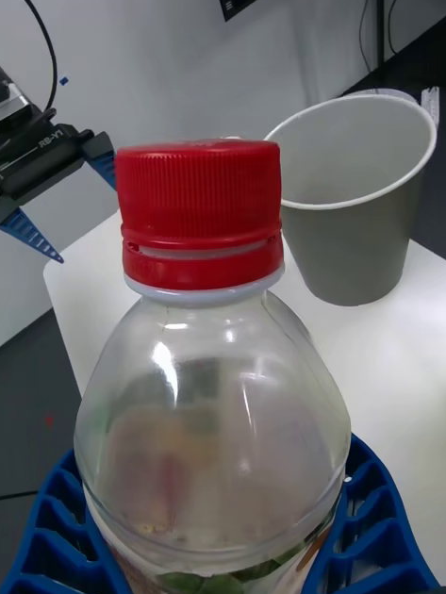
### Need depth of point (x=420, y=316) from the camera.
Roughly 53 cm

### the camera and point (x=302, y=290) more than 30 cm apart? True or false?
True

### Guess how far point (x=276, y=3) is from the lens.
Roughly 170 cm

